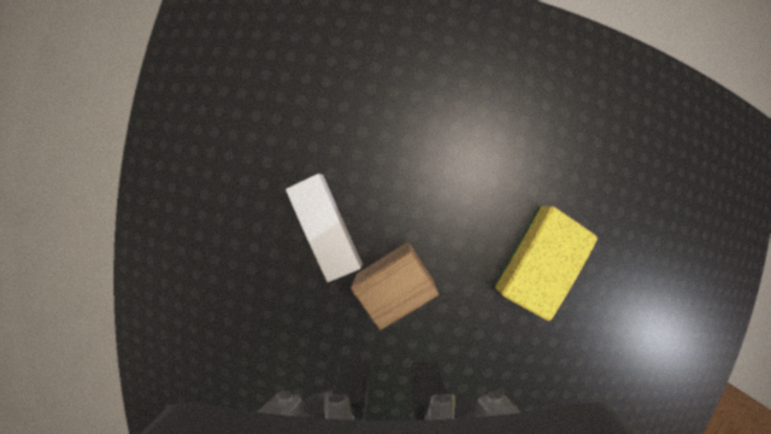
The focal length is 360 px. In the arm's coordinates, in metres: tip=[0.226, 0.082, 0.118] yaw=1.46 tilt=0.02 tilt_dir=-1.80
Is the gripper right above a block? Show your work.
Block: pixel (394, 286)
Where the gripper would land: (393, 273)
Gap right in the picture ≈ 0.001 m
Gap up in the picture ≈ -0.011 m
Picture right, in the arm's axes = (cos(yaw), sin(yaw)) = (cos(1.46), sin(1.46)) = (0.111, 0.994)
Picture up, in the arm's axes = (-sin(yaw), cos(yaw)) = (-0.994, 0.111)
Move = gap right × picture right + gap up × picture up = 0.001 × (0.111, 0.994) + (-0.011) × (-0.994, 0.111) = (0.011, 0.000) m
Goal = tip + move = (0.226, 0.082) + (0.011, 0.000) = (0.237, 0.082) m
Distance to move = √(0.011² + 0.000²) = 0.011 m
Lined up (within 0.02 m)? 0.011 < 0.02, so yes
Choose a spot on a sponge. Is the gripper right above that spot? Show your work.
Sponge: pixel (546, 262)
Where the gripper would land: (393, 273)
Gap right in the picture ≈ 0.134 m
Gap up in the picture ≈ 0.002 m
Picture right, in the arm's axes = (cos(yaw), sin(yaw)) = (cos(1.46), sin(1.46)) = (0.111, 0.994)
Picture up, in the arm's axes = (-sin(yaw), cos(yaw)) = (-0.994, 0.111)
Move = gap right × picture right + gap up × picture up = 0.134 × (0.111, 0.994) + 0.002 × (-0.994, 0.111) = (0.013, 0.133) m
Goal = tip + move = (0.226, 0.082) + (0.013, 0.133) = (0.239, 0.215) m
Distance to move = √(0.013² + 0.133²) = 0.134 m
Lined up (within 0.02 m)? 0.134 ≥ 0.02, so no
